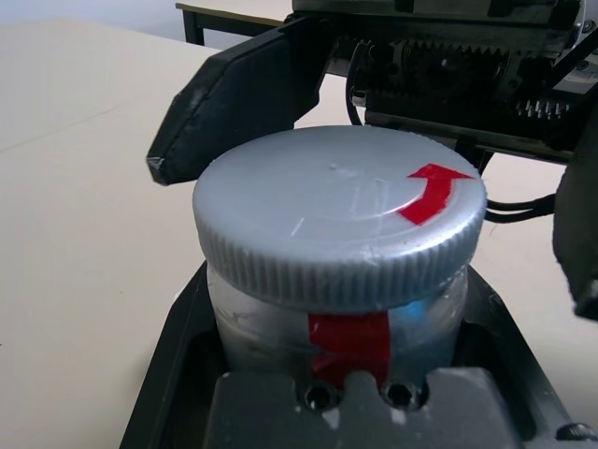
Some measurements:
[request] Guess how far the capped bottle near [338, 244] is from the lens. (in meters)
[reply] Approximately 0.062 m.
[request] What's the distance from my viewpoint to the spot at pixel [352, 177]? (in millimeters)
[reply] About 78 mm.
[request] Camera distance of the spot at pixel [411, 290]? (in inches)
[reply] It's roughly 2.5 in from the lens.
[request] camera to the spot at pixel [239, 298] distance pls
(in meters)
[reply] About 0.073 m.
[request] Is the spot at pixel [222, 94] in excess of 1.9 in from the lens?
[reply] Yes
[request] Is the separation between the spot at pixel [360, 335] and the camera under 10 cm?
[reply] Yes
